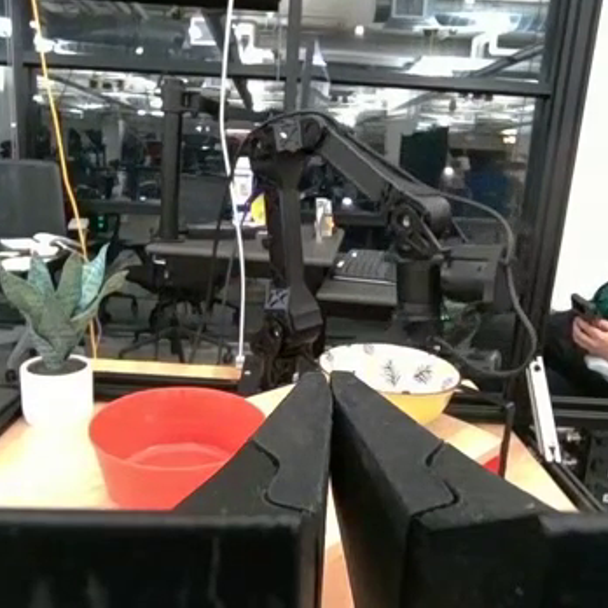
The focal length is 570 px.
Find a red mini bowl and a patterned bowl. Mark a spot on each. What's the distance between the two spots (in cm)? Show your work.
Red mini bowl: at (170, 432), depth ≈ 44.5 cm
Patterned bowl: at (406, 373), depth ≈ 53.2 cm
Gap across the image ≈ 20.9 cm
Depth gap = 53.2 - 44.5 = 8.7 cm
Total distance = √(gap across the image² + depth gap²) = √(20.9² + 8.7²) = 22.6 cm
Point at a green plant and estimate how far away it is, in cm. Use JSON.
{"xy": [56, 308], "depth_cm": 78.8}
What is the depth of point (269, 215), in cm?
82.7
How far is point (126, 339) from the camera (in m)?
4.046
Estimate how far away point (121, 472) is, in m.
0.364
